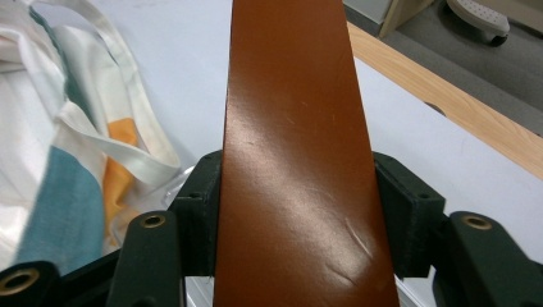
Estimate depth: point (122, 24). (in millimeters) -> Around 405 mm.
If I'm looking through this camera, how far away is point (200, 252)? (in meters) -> Approximately 0.074 m.
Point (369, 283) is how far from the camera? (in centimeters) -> 7.4 cm, roughly.
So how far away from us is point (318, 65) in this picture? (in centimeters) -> The camera is 11.0 cm from point (318, 65).
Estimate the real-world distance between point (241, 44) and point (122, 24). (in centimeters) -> Approximately 38.4 cm.
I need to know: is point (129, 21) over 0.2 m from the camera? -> yes
